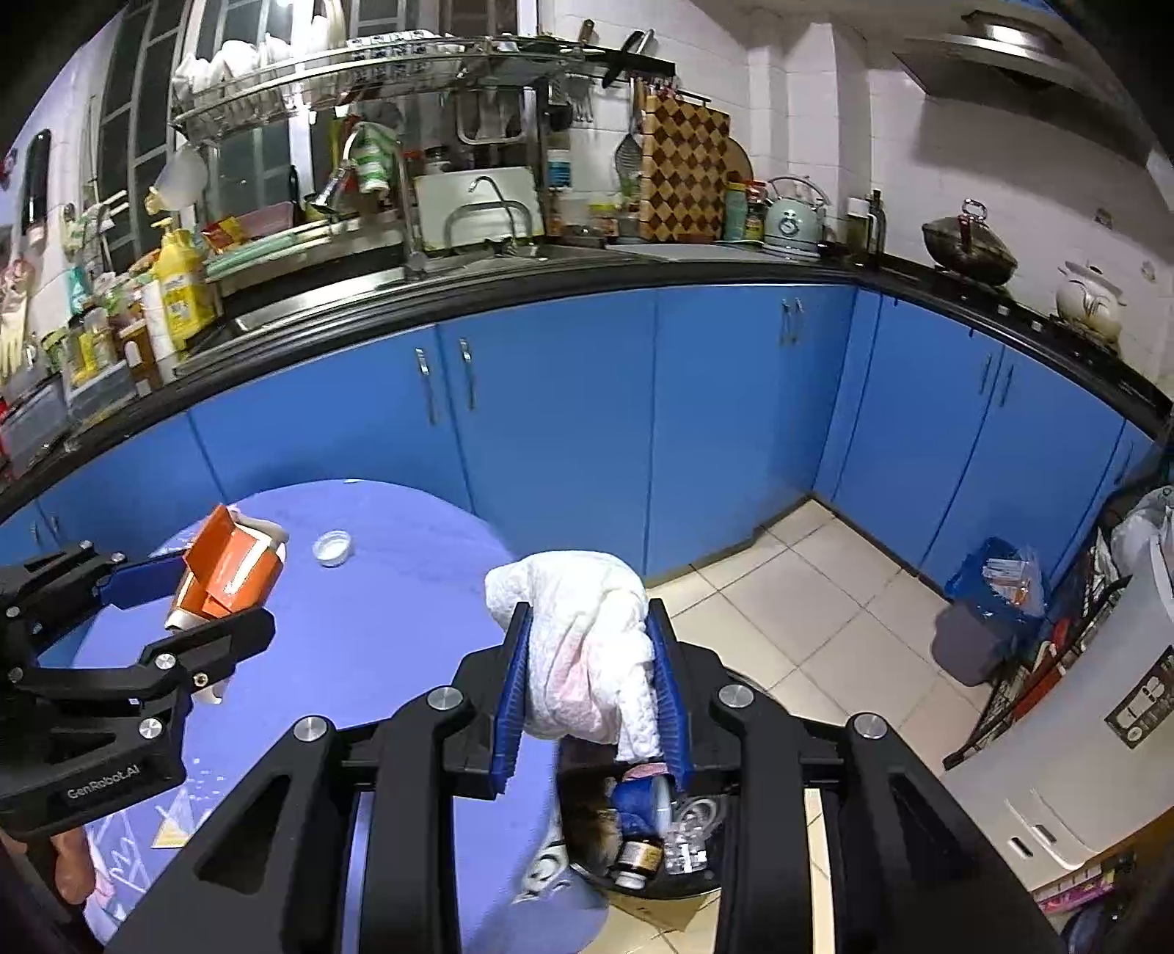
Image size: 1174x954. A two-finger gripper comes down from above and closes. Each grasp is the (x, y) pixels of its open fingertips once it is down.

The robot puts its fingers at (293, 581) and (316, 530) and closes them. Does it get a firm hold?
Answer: No

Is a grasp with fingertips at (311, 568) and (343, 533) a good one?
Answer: Yes

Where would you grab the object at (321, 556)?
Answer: [[309, 565], [361, 539]]

